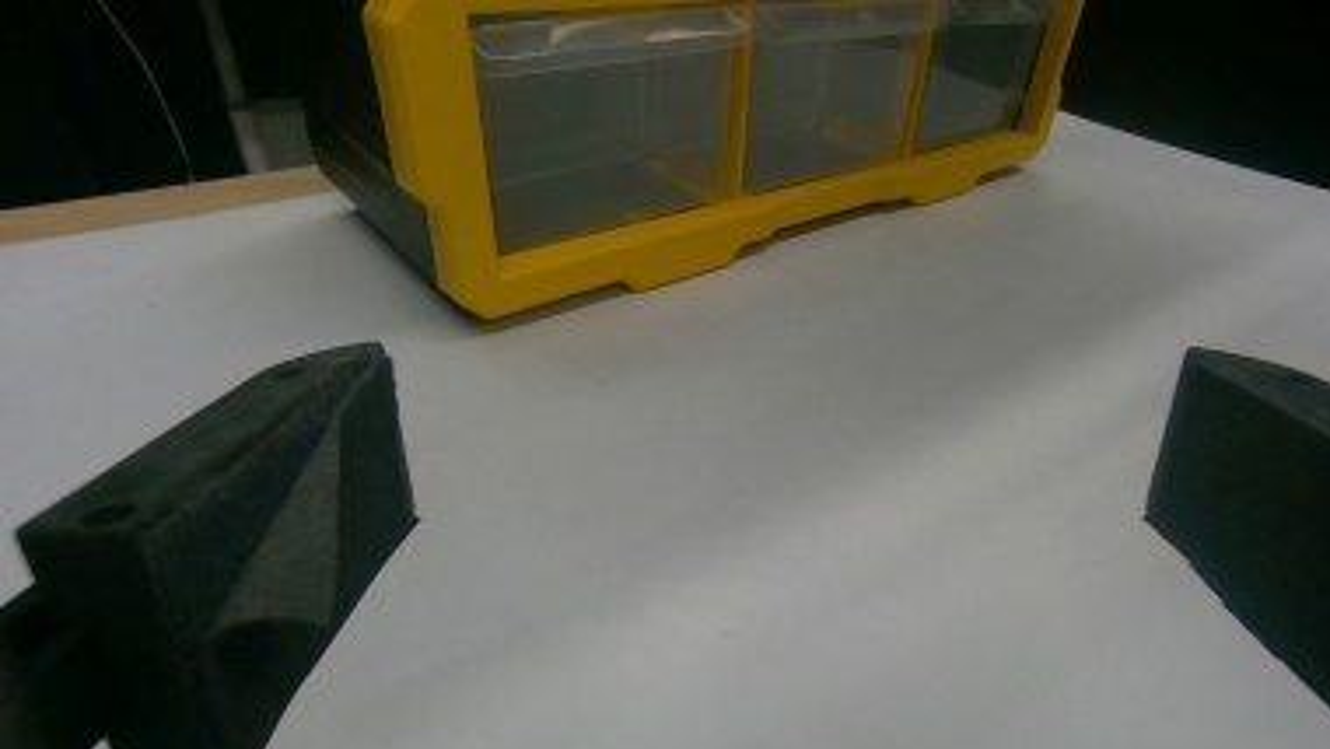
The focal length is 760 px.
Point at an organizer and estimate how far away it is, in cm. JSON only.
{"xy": [568, 145], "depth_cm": 28.1}
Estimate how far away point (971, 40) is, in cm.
40.6
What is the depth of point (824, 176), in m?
0.384
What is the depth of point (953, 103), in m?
0.426
